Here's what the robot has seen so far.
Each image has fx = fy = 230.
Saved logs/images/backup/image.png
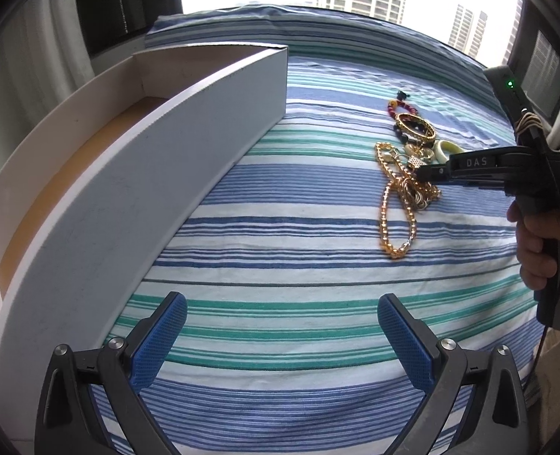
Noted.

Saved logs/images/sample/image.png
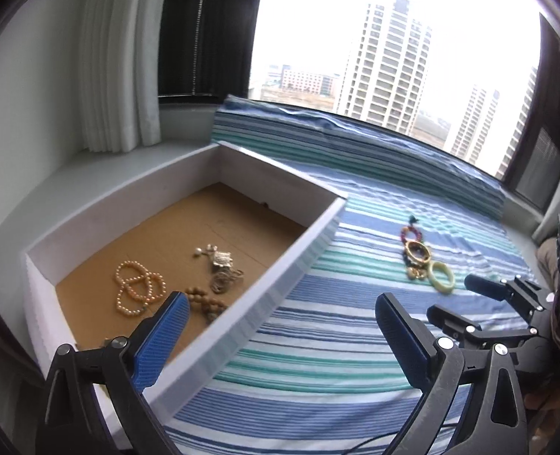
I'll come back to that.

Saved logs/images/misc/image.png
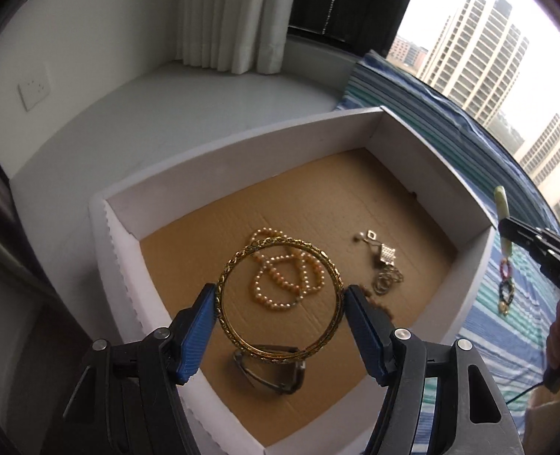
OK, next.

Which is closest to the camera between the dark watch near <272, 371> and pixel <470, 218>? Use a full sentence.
Between the dark watch near <272, 371> and pixel <470, 218>, the one that comes first in depth is the dark watch near <272, 371>.
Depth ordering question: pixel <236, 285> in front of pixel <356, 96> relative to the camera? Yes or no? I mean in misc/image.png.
yes
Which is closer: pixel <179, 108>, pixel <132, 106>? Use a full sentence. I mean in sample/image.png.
Comparing how far pixel <179, 108> and pixel <132, 106> are from the camera, the nearer is pixel <132, 106>.
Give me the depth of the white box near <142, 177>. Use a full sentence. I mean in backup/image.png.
Seen from the camera, the white box near <142, 177> lies at a depth of 0.125 metres.
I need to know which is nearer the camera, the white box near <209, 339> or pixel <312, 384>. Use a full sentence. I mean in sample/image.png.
Comparing the white box near <209, 339> and pixel <312, 384>, the smaller distance from the camera belongs to the white box near <209, 339>.
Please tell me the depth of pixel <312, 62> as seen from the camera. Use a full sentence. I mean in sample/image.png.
The camera is separated from pixel <312, 62> by 0.644 metres.
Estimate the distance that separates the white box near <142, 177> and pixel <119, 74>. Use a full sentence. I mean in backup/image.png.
The distance of the white box near <142, 177> from pixel <119, 74> is about 0.335 metres.
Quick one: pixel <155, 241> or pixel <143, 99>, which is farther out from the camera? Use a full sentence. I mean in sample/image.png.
Comparing how far pixel <143, 99> and pixel <155, 241> are from the camera, the farther is pixel <143, 99>.
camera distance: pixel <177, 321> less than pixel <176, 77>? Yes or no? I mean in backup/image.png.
yes
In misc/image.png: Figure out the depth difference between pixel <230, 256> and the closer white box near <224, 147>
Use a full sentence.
Subtracting the depth of the white box near <224, 147> from that of pixel <230, 256> gives 0.037 metres.
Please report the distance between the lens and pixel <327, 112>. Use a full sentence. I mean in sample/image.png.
Measured from the camera, pixel <327, 112> is 0.739 metres away.
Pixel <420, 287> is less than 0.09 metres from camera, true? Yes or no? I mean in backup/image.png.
no
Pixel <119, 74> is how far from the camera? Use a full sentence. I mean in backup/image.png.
Pixel <119, 74> appears at a camera distance of 0.258 metres.
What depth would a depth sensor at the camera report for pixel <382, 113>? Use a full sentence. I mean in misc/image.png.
The range from the camera to pixel <382, 113> is 0.357 metres.
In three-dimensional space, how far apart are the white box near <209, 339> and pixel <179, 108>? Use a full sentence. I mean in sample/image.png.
Measured in 3D, the distance from the white box near <209, 339> to pixel <179, 108> is 0.773 metres.
